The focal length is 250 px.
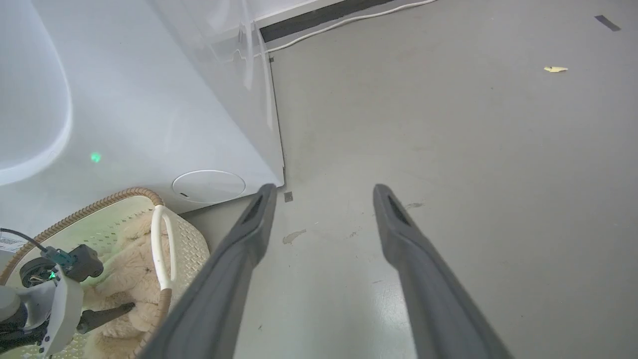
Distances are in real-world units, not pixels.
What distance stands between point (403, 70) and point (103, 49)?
0.601 m

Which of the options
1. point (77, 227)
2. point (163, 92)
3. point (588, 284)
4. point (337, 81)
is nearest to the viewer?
point (163, 92)

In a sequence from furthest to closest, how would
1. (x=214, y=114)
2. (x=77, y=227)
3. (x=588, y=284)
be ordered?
(x=77, y=227)
(x=588, y=284)
(x=214, y=114)

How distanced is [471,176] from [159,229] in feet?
1.725

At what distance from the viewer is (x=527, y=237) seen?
0.394 m

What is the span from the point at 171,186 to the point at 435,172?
48.3 cm

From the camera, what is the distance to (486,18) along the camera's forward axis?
24.62 inches

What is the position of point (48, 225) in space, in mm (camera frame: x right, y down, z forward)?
(-506, 60, 437)

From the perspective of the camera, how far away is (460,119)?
527mm

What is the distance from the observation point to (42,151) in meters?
0.302

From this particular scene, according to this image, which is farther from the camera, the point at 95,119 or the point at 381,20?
the point at 381,20

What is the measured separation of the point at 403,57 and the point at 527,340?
2.117 ft

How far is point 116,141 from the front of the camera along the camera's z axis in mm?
311

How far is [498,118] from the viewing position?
50.3 cm

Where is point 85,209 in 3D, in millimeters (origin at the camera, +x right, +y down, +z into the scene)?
(-372, 25, 379)

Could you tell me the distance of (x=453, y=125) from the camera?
52.3 cm

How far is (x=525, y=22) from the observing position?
1.826 feet

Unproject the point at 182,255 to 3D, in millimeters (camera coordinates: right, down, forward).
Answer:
(-195, 86, 346)

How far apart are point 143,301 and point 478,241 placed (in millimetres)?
552

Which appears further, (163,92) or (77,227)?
(77,227)

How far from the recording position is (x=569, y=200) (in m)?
0.398

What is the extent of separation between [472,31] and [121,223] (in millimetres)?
903

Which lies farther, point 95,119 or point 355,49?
point 355,49
